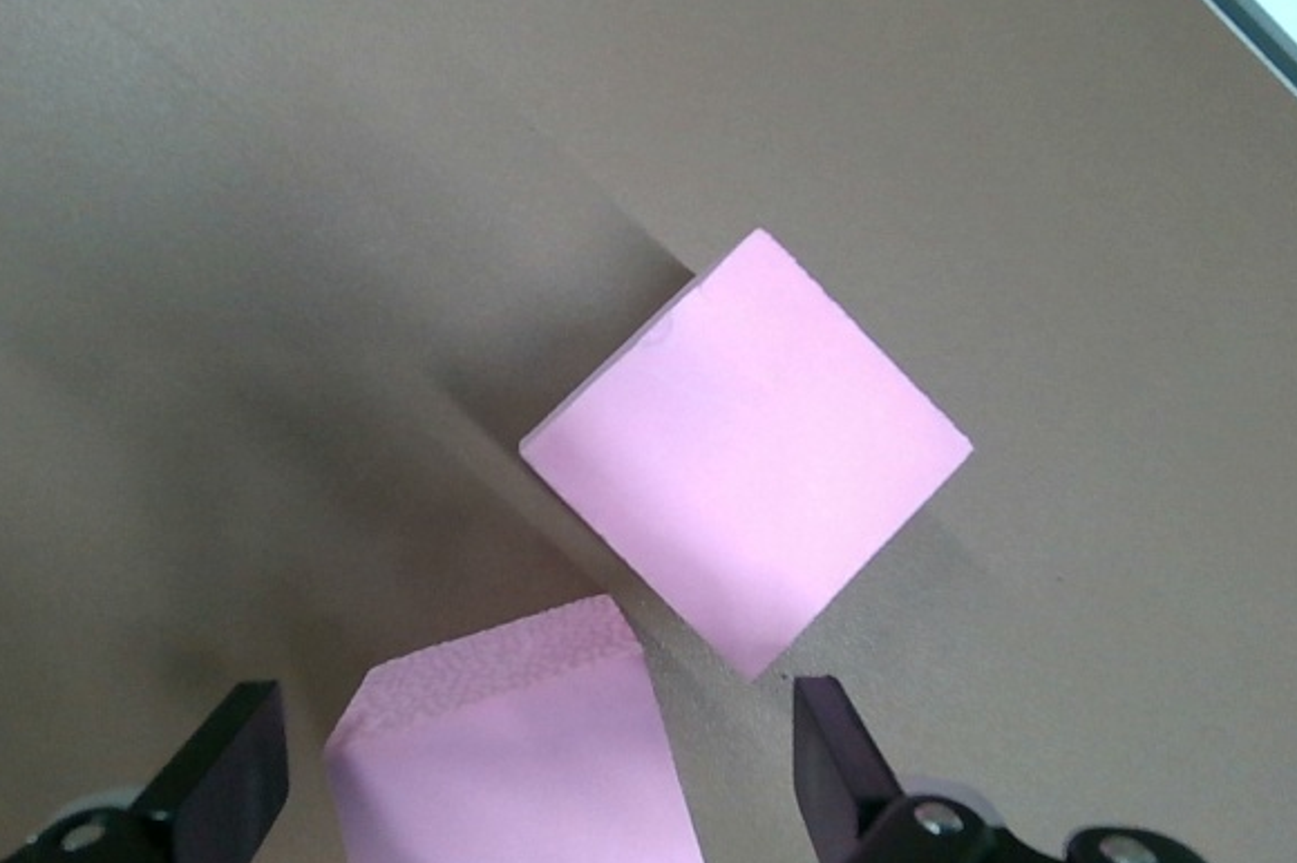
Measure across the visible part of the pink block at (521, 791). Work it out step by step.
Physical size ~ 5.7 cm
Endpoints: (346, 842), (670, 748)
Size in pixels = sqrt((670 - 346)**2 + (842 - 748)**2) = 337 px
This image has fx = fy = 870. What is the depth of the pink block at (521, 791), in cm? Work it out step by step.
Depth = focal length * physical size / size in pixels = 870 * 5.7 / 337 = 14.7 cm
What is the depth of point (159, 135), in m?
0.208
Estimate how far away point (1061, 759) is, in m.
0.219
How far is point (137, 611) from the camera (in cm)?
20.0
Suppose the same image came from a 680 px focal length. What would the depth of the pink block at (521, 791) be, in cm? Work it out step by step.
Depth = focal length * physical size / size in pixels = 680 * 5.7 / 337 = 11.5 cm
